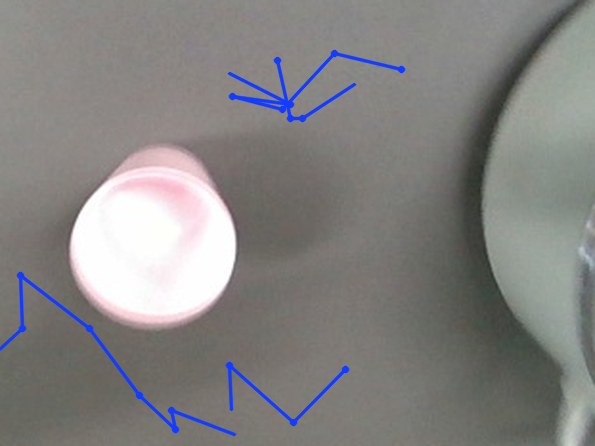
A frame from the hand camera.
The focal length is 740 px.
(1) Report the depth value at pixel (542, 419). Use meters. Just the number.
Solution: 0.503
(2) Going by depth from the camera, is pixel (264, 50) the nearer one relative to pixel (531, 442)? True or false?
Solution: true
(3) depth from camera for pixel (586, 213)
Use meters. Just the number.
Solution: 0.323
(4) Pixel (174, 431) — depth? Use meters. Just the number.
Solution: 0.473
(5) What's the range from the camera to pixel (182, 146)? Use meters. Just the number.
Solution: 0.410
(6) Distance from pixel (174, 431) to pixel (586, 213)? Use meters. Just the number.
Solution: 0.284
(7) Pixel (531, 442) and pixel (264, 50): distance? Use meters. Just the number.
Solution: 0.311
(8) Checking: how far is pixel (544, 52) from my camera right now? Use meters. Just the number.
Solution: 0.395
